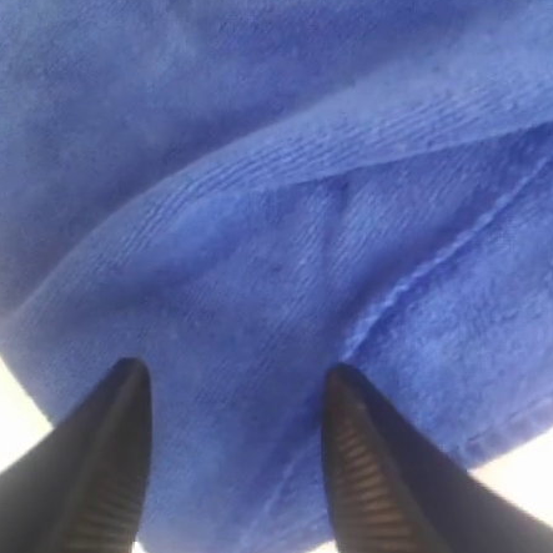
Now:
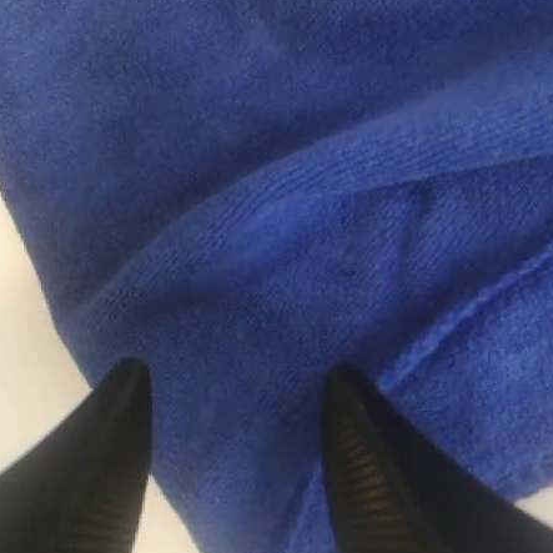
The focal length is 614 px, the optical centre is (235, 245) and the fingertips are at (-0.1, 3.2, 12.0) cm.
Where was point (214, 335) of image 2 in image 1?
[147, 335]
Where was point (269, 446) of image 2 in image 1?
[205, 444]
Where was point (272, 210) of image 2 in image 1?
[196, 209]
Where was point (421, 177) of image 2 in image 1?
[337, 173]
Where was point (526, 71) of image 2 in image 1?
[425, 67]
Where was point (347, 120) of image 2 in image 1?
[263, 118]
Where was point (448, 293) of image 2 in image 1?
[370, 285]
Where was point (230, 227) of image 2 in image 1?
[154, 228]
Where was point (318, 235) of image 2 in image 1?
[245, 233]
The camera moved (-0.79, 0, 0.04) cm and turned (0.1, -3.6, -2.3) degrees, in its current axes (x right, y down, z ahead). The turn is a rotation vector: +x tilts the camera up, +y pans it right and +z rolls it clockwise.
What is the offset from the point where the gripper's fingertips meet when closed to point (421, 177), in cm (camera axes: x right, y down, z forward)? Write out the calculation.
Same point in image 1: (337, 173)
Lens distortion: small
Corrected for the turn = (337, 173) rotated by (-0.1, 3.6, 2.3) degrees = (380, 178)
Parallax in x = 380 − 421 = -41 px
Pixels from centre = 380 − 235 = 145 px
Depth = (focal length × move right − pixels from centre × move ahead) ÷ parallax = (614 × (-0.79) − 145 × 0.04) ÷ (-41) = (-485.06 − 5.8) ÷ (-41) = -490.86 ÷ (-41) = 12.0 cm
Right of the camera = (x − centre x) × depth ÷ focal length = (421 − 235) × 12.0 ÷ 614 = 3.6 cm
Down from the camera = (y − centre y) × depth ÷ focal length = (177 − 245) × 12.0 ÷ 614 = -1.3 cm
From the fingertips = (right, down, depth) − fingertips = (3.6, -1.3, 12.0) − (-0.1, 3.2, 12.0) = (3.7, -4.5, 0.0) cm
Would closing now pinch that exact spot? no
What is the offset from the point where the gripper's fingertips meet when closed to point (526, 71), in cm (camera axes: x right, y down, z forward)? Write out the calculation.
Same point in image 1: (425, 67)
Lens distortion: small
Corrected for the turn = (425, 67) rotated by (-0.1, 3.6, 2.3) degrees = (475, 73)
Parallax in x = 475 − 526 = -51 px
Pixels from centre = 475 − 235 = 240 px
Depth = (focal length × move right − pixels from centre × move ahead) ÷ parallax = (614 × (-0.79) − 240 × 0.04) ÷ (-51) = (-485.06 − 9.6) ÷ (-51) = -494.66 ÷ (-51) = 9.7 cm
Right of the camera = (x − centre x) × depth ÷ focal length = (526 − 235) × 9.7 ÷ 614 = 4.6 cm
Down from the camera = (y − centre y) × depth ÷ focal length = (71 − 245) × 9.7 ÷ 614 = -2.7 cm
From the fingertips = (right, down, depth) − fingertips = (4.6, -2.7, 9.7) − (-0.1, 3.2, 12.0) = (4.7, -5.9, -2.3) cm
Would closing now pinch that exact spot? no
